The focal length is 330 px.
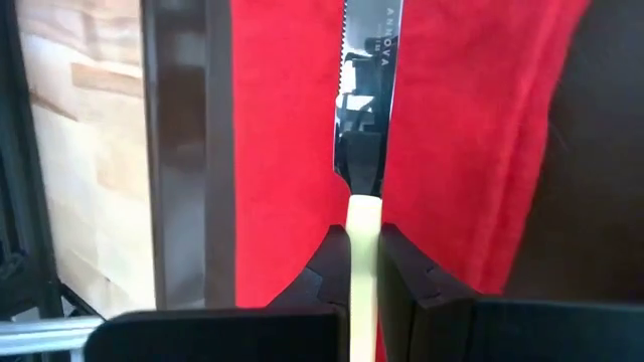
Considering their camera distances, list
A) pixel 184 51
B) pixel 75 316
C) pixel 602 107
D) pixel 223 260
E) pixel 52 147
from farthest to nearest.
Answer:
pixel 75 316
pixel 52 147
pixel 223 260
pixel 184 51
pixel 602 107

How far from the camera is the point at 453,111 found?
0.093 m

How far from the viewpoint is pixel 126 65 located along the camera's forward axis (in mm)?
202

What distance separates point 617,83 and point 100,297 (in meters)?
0.380

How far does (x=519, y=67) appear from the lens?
0.251 ft

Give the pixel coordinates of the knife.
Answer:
(364, 120)

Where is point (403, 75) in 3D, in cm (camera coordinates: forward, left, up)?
(10.3, -2.3, 3.3)

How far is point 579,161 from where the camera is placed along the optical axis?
90 millimetres

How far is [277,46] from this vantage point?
123 millimetres

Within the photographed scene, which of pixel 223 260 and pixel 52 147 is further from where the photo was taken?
pixel 52 147

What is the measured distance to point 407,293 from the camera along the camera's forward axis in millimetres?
63

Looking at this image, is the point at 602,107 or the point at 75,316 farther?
the point at 75,316

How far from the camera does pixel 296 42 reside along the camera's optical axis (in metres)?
0.119

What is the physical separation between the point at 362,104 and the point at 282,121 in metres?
0.049

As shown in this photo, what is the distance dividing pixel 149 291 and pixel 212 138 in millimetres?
151

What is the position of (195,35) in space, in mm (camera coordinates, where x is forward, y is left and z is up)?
(158, 64, 71)

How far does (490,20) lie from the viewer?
0.081 metres

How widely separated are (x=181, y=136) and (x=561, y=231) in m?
0.169
